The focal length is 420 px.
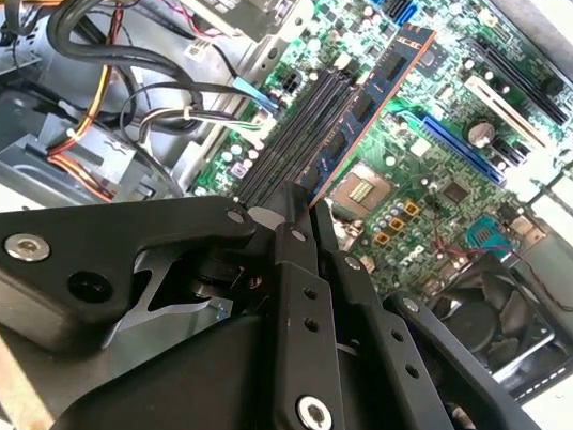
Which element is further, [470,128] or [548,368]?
[470,128]

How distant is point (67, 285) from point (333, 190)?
0.303 meters

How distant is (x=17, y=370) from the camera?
0.062 m

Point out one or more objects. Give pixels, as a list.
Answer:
- ram (377, 100)

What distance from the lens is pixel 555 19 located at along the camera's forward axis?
0.158 meters

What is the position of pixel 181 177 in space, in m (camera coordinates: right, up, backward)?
(-0.090, 0.032, -0.361)

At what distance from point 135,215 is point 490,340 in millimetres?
280

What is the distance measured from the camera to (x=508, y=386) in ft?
0.906

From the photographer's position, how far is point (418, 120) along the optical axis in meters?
0.314

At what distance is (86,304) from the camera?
0.214 feet

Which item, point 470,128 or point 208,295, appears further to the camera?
point 470,128

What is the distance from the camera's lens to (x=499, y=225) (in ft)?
1.219

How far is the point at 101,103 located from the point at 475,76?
0.857ft

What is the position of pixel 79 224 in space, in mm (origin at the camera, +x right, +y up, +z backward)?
(-39, -2, -80)

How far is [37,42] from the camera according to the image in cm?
30.9

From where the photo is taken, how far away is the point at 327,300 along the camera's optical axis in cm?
9.2

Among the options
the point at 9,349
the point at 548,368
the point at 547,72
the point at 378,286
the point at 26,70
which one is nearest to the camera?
the point at 9,349

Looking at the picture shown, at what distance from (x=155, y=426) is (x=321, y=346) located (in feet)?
0.104
